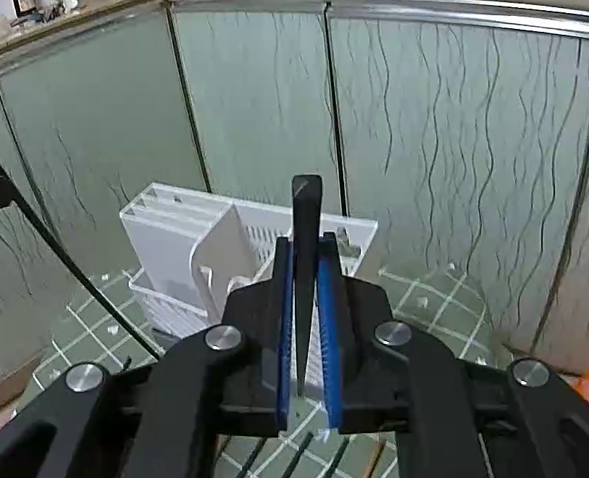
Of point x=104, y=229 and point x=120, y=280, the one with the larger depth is point x=104, y=229.
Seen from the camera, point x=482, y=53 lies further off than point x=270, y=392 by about 47.0 cm.
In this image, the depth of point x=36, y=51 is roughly 71.8 cm.
